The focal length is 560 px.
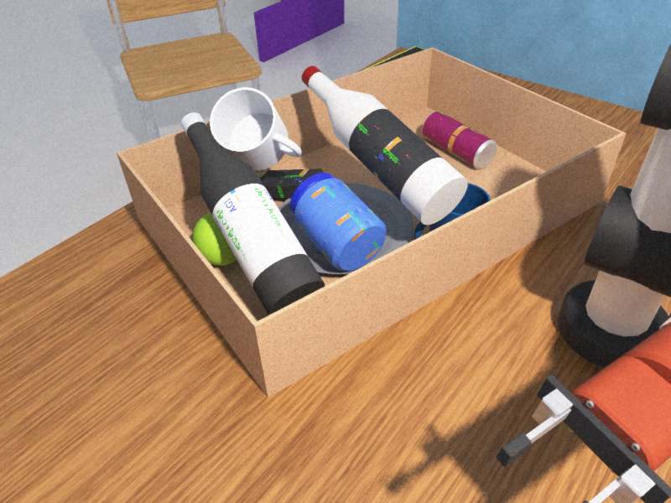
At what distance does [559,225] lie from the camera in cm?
82.5

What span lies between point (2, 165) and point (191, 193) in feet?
6.31

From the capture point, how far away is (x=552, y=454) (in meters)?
0.56

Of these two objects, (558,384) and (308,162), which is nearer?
(558,384)

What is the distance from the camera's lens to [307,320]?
22.89 inches

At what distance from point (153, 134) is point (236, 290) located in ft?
4.48

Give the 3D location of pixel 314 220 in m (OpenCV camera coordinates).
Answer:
(-0.027, -0.040, 0.710)

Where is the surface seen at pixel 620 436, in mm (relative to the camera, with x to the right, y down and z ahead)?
(177, 115, 345)

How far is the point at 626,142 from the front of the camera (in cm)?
99.3

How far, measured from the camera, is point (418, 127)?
3.441ft

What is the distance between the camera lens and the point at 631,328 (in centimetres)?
61.4

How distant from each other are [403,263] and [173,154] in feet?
1.35

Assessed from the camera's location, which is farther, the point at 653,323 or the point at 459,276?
the point at 459,276

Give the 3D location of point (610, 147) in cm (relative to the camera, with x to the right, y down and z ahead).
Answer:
(38.6, -14.7, 78.1)

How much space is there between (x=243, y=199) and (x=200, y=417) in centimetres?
25.5

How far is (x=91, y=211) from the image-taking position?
2.12m

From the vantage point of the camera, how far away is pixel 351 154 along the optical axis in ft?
3.22

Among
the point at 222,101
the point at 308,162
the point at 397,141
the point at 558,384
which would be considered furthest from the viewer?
the point at 308,162

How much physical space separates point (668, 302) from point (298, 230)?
1.642 ft

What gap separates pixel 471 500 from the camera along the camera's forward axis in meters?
0.53

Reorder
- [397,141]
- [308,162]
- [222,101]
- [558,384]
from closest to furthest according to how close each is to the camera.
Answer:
[558,384] → [397,141] → [222,101] → [308,162]

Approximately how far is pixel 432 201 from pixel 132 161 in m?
0.43

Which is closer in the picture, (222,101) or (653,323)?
(653,323)
